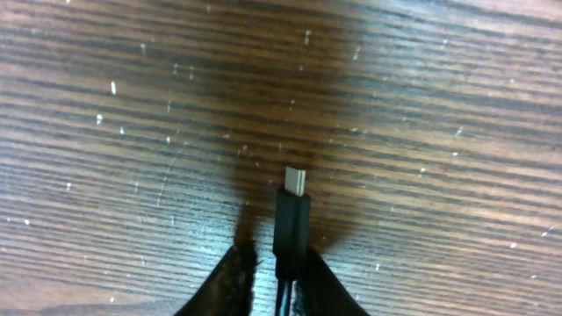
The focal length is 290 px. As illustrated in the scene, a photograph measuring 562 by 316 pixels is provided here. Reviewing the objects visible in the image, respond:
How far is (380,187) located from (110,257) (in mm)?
98

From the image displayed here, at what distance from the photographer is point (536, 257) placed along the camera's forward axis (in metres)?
0.095

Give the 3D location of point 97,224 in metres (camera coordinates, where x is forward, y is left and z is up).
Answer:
(0.098, 0.062, -0.023)

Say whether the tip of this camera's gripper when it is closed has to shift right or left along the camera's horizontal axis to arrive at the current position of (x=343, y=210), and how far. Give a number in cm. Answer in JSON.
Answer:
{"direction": "right", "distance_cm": 2.1}

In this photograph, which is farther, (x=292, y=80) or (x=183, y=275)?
(x=183, y=275)

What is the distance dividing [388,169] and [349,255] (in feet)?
0.111

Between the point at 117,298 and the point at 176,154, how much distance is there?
7.0 cm

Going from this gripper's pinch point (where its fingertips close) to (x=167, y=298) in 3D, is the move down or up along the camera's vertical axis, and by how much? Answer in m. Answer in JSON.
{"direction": "down", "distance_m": 0.020}

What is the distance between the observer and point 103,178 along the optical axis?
0.091 m

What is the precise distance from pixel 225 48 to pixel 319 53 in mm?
24

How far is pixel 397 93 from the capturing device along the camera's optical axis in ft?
0.251

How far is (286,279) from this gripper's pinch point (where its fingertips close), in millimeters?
11

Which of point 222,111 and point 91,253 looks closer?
point 222,111

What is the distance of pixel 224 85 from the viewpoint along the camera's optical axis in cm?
7.8

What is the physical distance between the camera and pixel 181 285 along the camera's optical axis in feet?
0.352

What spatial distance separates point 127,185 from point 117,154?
0.011 meters

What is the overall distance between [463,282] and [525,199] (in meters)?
0.036

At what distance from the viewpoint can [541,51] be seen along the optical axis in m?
0.071

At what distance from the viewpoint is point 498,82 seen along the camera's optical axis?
7.4 centimetres

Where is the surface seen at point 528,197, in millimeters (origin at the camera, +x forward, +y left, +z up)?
(87, -77, -13)

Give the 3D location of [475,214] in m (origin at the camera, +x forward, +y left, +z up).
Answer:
(0.090, -0.062, -0.018)

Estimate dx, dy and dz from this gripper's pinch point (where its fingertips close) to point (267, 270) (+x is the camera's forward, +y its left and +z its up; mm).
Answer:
(7, 4, -6)

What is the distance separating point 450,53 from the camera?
72mm

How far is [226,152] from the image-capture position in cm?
8.5
